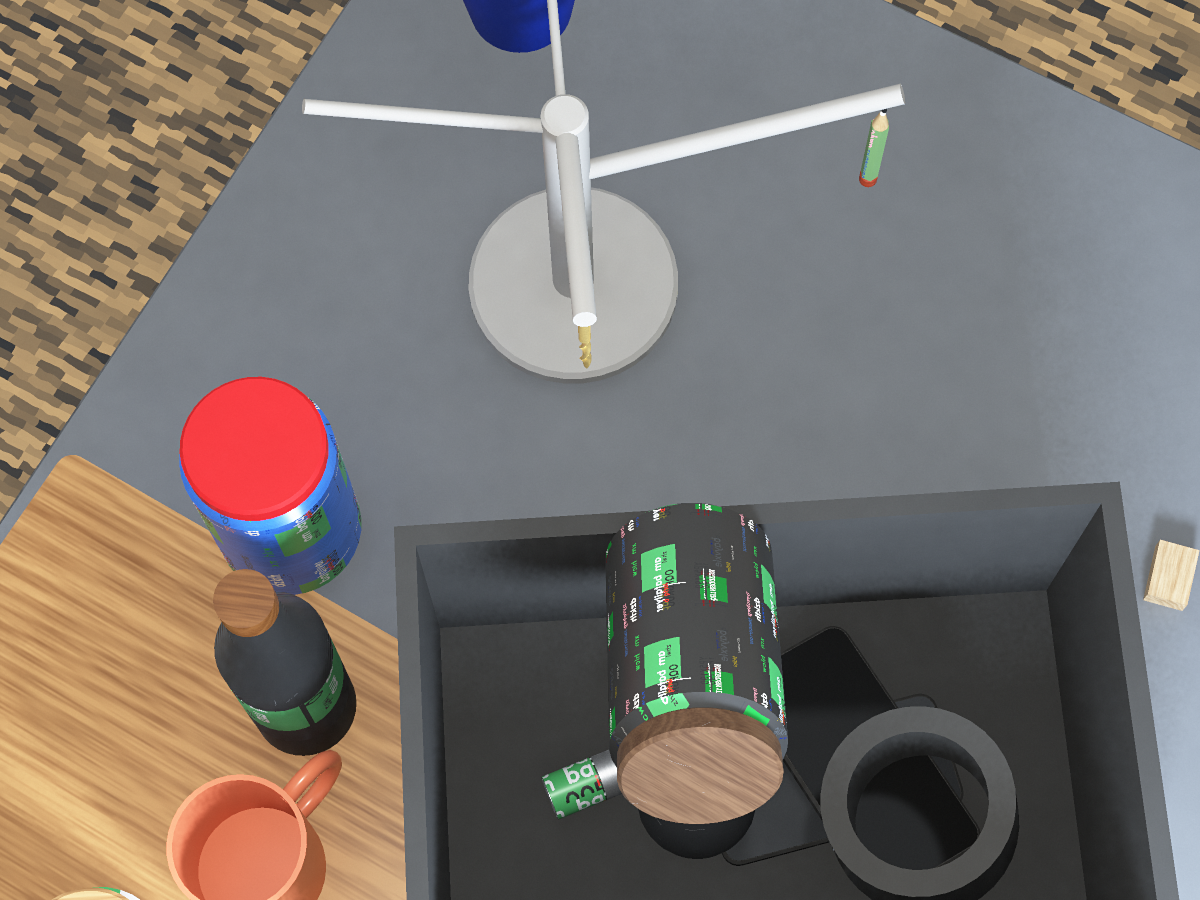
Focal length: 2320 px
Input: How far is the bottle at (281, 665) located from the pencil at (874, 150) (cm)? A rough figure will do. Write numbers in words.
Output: Forty-three centimetres.
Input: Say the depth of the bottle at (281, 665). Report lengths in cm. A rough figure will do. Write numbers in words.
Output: One hundred nineteen centimetres.
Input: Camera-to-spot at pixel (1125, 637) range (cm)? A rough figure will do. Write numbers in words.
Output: One hundred nineteen centimetres.
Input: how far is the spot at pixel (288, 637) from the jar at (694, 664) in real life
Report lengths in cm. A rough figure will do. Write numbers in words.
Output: Twenty-two centimetres.
